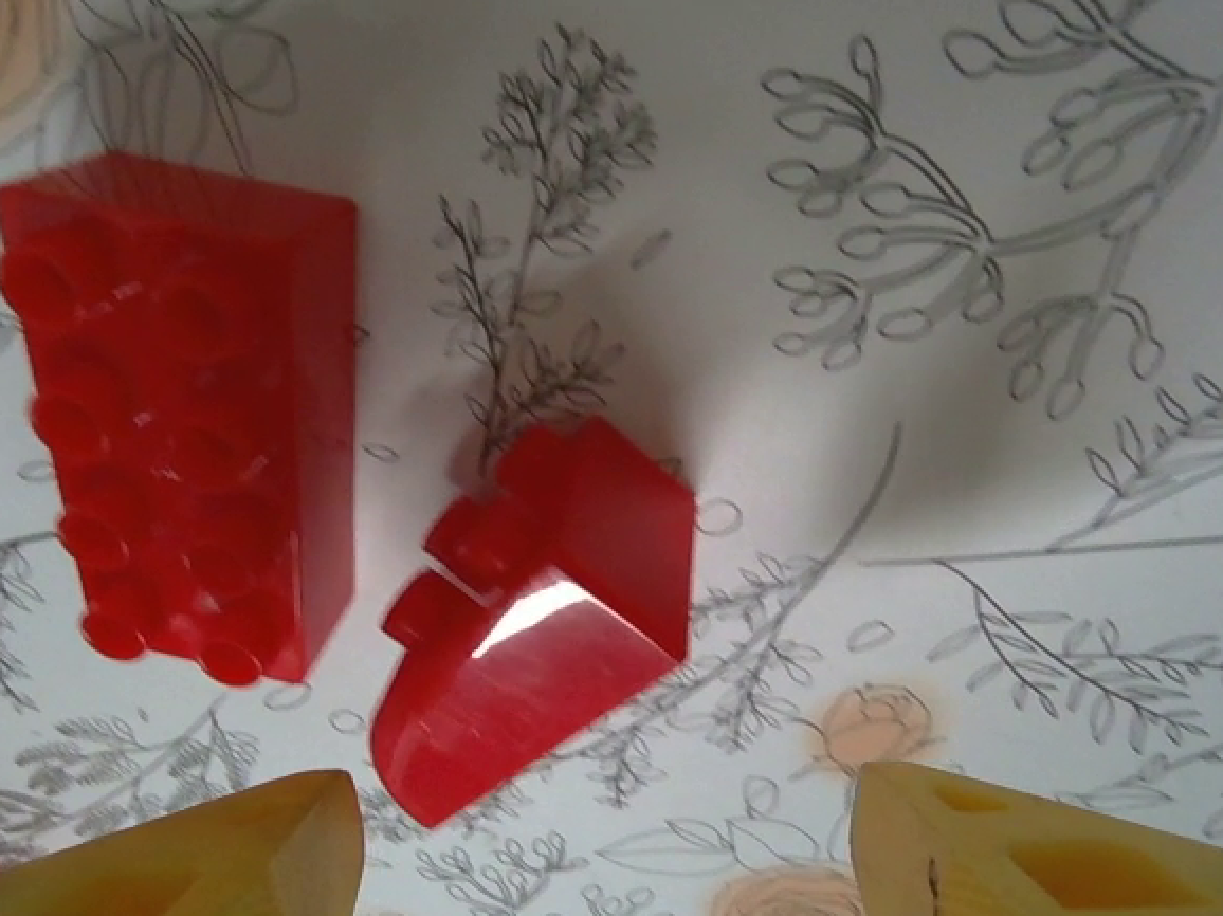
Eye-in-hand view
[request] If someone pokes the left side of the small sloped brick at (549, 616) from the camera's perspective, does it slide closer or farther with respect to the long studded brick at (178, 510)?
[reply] Farther
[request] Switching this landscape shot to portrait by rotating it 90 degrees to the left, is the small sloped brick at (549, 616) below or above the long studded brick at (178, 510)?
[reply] Above
